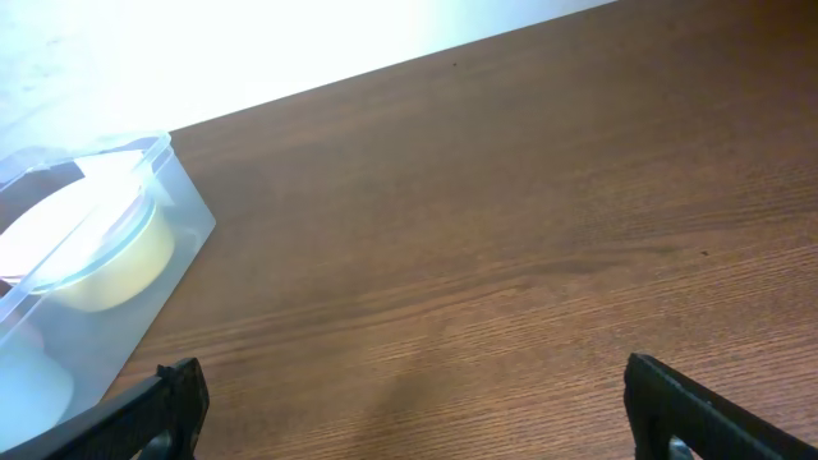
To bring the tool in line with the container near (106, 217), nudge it left.
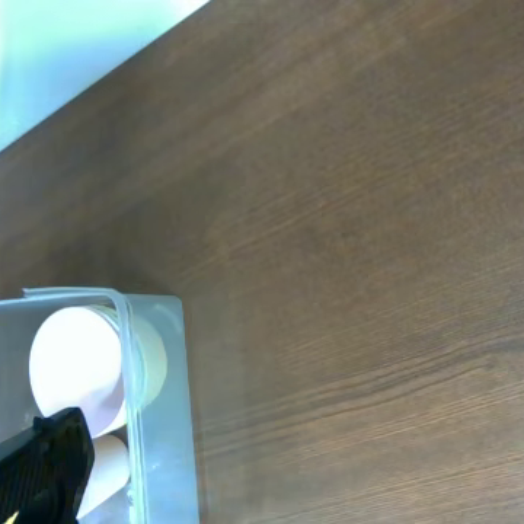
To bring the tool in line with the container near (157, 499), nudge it left.
